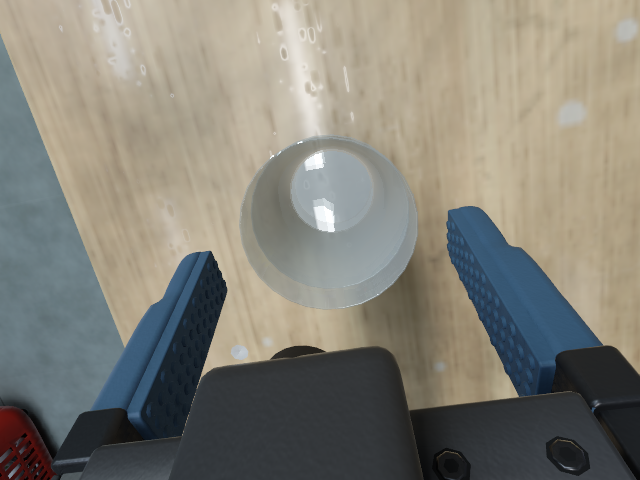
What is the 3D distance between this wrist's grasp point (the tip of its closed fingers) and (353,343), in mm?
157

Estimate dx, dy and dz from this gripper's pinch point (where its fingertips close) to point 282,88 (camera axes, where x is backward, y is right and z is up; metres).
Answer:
(-0.091, -0.025, 0.091)

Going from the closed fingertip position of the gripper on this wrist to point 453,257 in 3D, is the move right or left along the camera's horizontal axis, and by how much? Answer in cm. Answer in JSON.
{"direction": "right", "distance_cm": 3.9}

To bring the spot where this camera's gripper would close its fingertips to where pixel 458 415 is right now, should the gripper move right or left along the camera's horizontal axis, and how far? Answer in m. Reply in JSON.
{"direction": "right", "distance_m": 0.017}

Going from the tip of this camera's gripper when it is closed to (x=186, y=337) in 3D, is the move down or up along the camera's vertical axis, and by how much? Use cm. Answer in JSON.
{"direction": "down", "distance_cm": 2.1}

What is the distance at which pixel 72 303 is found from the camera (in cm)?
128.4

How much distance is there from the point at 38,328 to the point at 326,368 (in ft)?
5.356

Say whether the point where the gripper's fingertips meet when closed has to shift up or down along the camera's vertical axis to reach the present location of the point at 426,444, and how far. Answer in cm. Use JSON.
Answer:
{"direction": "down", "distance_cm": 2.4}

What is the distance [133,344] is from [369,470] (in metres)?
0.078

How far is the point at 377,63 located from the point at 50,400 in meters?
1.730

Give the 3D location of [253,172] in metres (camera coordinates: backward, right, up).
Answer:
(-0.235, -0.041, 0.041)

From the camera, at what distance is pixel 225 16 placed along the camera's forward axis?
209 millimetres

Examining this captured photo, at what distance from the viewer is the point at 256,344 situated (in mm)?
272

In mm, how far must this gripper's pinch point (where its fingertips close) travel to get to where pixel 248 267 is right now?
137

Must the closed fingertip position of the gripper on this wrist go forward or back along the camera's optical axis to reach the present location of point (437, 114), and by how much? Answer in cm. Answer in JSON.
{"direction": "forward", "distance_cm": 9.1}

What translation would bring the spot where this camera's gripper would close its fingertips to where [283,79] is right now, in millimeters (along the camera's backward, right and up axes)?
(-90, -24, 95)

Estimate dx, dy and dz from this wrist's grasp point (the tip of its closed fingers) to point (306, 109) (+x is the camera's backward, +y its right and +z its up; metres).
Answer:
(-0.094, -0.011, 0.080)

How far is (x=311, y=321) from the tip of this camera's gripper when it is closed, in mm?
147

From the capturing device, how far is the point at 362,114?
0.221 m

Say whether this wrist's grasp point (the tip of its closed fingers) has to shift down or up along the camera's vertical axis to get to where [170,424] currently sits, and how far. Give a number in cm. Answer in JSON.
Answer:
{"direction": "down", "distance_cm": 3.8}
